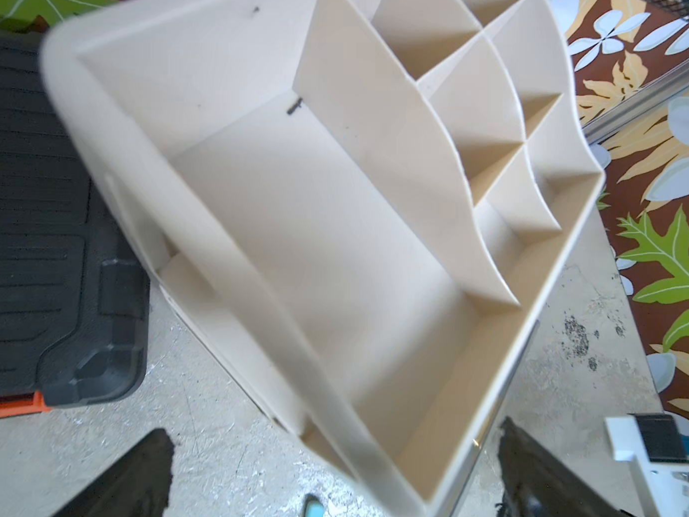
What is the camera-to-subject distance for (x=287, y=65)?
137 millimetres

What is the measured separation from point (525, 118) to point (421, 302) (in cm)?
12.4

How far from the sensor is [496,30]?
0.557 feet

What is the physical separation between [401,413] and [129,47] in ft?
0.464

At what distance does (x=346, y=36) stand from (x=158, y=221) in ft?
0.302

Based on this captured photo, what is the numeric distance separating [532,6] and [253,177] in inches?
6.30

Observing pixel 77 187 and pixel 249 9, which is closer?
pixel 249 9

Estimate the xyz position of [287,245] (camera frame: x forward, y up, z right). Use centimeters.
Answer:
(13.7, 0.5, -2.4)

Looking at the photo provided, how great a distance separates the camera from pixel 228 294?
0.078 m

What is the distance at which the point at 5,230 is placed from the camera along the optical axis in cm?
22.7

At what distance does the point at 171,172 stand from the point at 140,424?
0.973 feet

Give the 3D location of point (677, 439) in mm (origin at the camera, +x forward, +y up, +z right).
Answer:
(255, -127, 249)

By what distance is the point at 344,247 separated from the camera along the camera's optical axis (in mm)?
146

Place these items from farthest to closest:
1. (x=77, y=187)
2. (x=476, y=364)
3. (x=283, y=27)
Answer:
(x=77, y=187) → (x=476, y=364) → (x=283, y=27)

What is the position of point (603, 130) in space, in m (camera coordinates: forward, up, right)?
(0.682, 0.241, 0.521)

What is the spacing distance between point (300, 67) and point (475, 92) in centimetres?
8.2

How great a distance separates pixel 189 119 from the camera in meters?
0.118

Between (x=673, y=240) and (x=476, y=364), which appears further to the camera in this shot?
(x=673, y=240)

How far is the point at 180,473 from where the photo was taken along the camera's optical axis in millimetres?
290

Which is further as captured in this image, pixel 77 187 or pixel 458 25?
pixel 77 187

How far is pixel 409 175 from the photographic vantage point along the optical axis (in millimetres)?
143

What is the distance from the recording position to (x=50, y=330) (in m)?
0.220

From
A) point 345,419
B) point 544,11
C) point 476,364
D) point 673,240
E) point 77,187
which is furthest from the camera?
point 673,240
